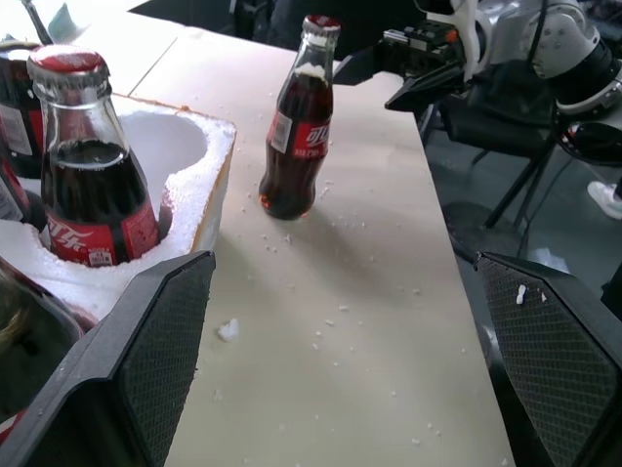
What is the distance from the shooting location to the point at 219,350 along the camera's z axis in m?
0.27

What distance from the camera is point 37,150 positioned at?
9.81 inches

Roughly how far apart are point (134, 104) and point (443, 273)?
309 millimetres

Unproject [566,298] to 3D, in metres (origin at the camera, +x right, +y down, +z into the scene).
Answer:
(0.047, 0.012, 0.071)

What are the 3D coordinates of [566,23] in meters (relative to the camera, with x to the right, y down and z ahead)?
(0.232, -0.190, 0.345)

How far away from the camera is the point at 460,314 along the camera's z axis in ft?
1.13

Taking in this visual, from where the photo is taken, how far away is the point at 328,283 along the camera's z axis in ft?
1.10

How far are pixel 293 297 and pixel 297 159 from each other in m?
0.12

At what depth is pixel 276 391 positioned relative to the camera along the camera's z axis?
25.9 centimetres

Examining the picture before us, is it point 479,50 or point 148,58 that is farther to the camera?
point 148,58

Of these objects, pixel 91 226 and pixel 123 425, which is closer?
pixel 123 425

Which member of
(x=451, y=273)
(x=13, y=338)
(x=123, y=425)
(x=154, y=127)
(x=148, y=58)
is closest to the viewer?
(x=123, y=425)

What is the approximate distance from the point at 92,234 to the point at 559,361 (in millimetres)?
191

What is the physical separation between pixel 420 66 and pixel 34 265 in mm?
325

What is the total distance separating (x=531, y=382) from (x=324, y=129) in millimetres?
276

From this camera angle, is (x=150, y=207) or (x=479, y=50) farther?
(x=479, y=50)

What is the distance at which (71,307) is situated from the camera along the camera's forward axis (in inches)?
6.69

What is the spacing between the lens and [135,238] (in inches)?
7.85

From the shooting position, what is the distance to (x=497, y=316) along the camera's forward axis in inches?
3.60

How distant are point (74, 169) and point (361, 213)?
0.29 meters

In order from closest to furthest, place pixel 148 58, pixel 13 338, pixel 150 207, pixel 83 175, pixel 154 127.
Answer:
1. pixel 13 338
2. pixel 83 175
3. pixel 150 207
4. pixel 154 127
5. pixel 148 58

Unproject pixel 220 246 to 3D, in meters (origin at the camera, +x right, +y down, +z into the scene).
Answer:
(-0.079, 0.012, 0.337)

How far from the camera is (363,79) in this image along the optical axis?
0.37 meters
